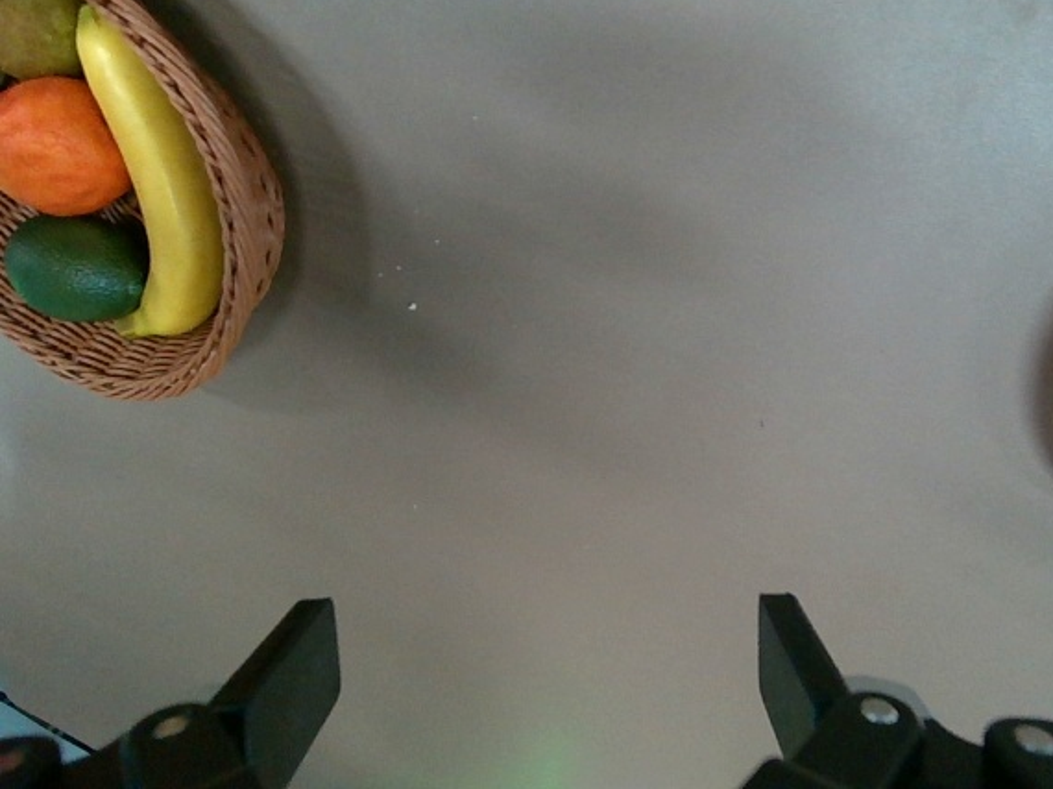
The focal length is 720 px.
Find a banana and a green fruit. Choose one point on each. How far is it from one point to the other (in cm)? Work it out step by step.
Banana: pixel (170, 180), depth ≈ 38.7 cm
Green fruit: pixel (76, 267), depth ≈ 41.0 cm
Difference across the image ≈ 8.2 cm
Depth difference = 41.0 - 38.7 = 2.3 cm
Distance = sqrt(difference across the image^2 + depth difference^2) = sqrt(8.2^2 + 2.3^2) = 8.5 cm
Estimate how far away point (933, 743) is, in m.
0.10
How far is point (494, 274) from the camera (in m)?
0.41
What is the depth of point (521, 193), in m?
0.39
